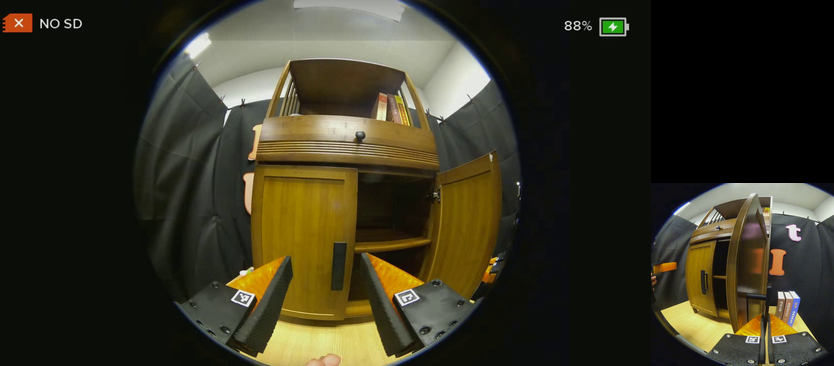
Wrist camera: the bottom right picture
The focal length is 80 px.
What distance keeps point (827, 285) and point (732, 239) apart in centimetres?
105.1

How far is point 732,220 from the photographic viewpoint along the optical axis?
0.38 metres

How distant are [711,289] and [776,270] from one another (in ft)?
2.09

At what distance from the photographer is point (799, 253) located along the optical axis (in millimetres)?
689

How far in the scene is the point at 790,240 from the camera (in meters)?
0.71

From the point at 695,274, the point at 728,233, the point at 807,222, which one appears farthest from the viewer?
the point at 807,222

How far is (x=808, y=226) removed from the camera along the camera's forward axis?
618 millimetres

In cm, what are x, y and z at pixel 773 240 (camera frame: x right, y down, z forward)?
(32.0, -43.2, 76.7)

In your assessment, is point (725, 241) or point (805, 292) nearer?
point (725, 241)

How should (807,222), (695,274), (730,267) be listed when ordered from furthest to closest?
1. (807,222)
2. (695,274)
3. (730,267)

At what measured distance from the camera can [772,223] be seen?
0.76 metres

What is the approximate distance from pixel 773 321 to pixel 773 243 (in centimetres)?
86.2

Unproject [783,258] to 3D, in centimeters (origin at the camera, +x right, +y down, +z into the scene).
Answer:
(41.6, -19.3, 74.5)

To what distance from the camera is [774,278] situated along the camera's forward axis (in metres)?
0.78

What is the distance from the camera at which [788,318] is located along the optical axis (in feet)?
1.14

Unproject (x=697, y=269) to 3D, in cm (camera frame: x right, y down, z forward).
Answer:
(-30.3, -3.6, 48.4)

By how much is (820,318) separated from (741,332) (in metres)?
1.17

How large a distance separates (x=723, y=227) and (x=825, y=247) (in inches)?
43.30

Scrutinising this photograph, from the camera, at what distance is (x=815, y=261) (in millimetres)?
626

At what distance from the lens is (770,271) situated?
790 mm

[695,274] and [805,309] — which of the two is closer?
[695,274]

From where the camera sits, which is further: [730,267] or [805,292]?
[805,292]

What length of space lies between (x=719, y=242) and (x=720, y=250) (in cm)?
8.2
